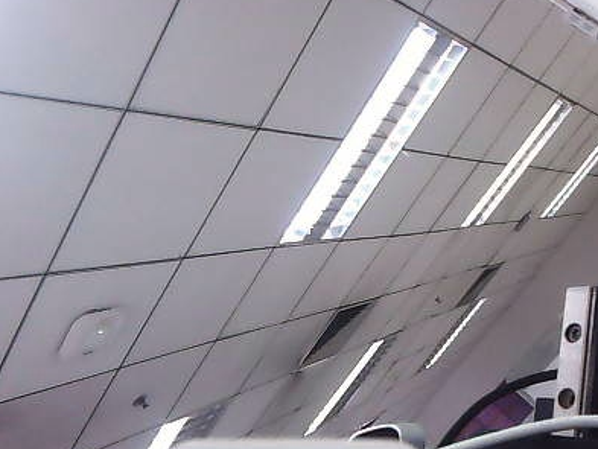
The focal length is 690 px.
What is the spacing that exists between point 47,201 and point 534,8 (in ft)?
8.089

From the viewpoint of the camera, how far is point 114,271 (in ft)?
7.928

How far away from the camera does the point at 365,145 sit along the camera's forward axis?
10.040 feet

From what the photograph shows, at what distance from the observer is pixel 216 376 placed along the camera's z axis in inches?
141.93

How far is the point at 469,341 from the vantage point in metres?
6.539

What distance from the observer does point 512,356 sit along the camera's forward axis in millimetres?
6308

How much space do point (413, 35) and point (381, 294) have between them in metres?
2.171

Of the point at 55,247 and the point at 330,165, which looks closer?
the point at 55,247

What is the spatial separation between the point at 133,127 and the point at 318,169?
1.048 metres

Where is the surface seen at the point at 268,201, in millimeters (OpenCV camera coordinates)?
(-120, -90, 2807)

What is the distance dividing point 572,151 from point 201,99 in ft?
13.365

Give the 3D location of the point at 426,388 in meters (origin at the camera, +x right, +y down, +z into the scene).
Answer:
(1.265, 1.633, 6.706)

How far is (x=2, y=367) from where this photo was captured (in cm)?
234.9

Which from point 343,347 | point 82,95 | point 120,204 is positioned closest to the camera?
point 82,95

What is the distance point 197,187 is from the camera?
7.966 feet

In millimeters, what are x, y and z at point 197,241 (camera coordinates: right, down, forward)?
(-379, 65, 2649)

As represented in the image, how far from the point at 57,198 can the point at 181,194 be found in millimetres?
464

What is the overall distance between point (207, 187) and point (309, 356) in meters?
2.183

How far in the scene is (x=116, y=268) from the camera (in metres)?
2.409

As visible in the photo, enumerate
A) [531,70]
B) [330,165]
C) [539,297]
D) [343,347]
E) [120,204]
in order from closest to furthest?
[120,204] < [330,165] < [531,70] < [343,347] < [539,297]

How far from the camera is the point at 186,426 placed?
149.20 inches

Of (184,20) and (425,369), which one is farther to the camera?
(425,369)

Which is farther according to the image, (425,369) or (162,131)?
(425,369)
